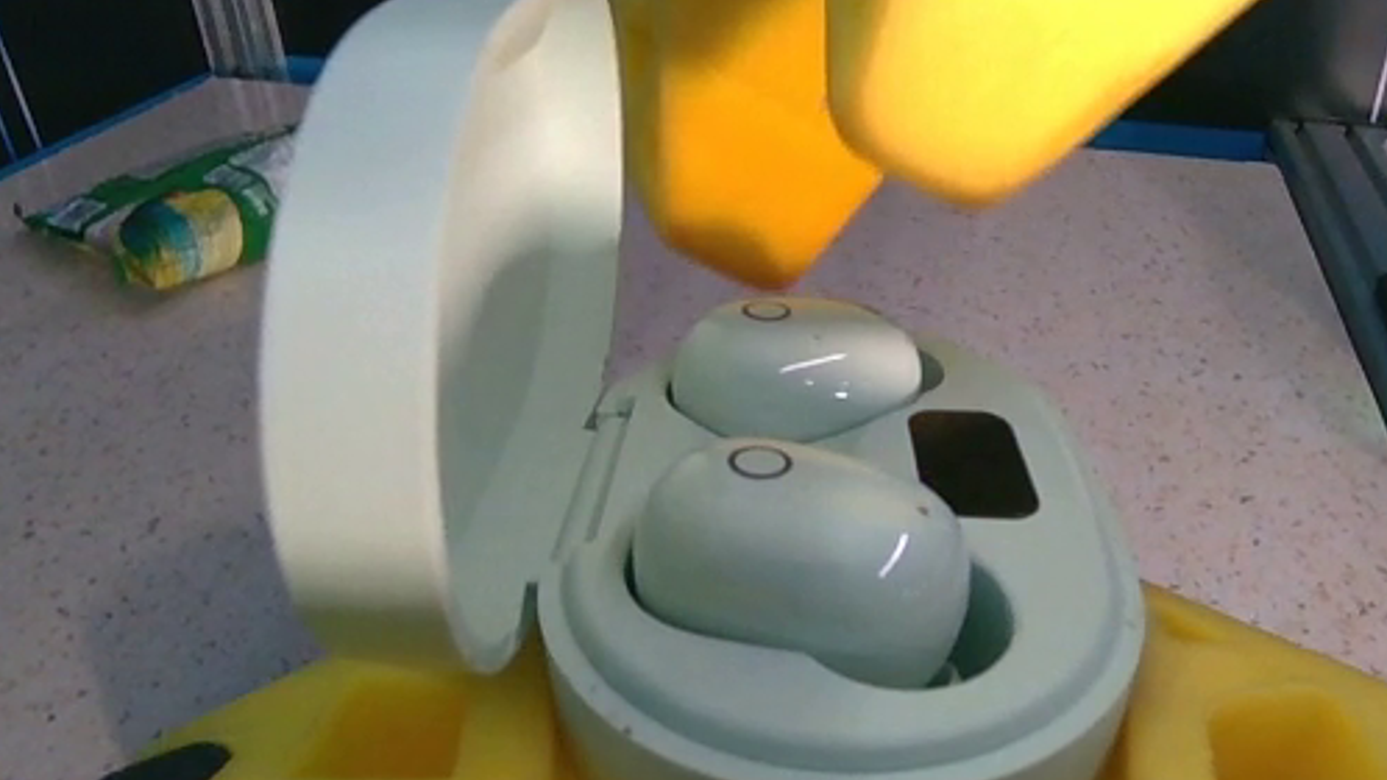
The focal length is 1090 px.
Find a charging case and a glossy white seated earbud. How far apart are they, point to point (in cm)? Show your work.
Charging case: at (427, 435), depth ≈ 4.9 cm
Glossy white seated earbud: at (767, 541), depth ≈ 6.3 cm
Gap in the image plane ≈ 1.7 cm
Depth gap = 6.3 − 4.9 = 1.4 cm
Total distance = √(gap in the image plane² + depth gap²) = √(1.7² + 1.4²) = 2.2 cm
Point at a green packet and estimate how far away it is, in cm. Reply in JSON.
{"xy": [174, 221], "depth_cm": 49.4}
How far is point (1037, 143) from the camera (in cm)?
7.8
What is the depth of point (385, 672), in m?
0.068
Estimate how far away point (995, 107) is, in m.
0.076
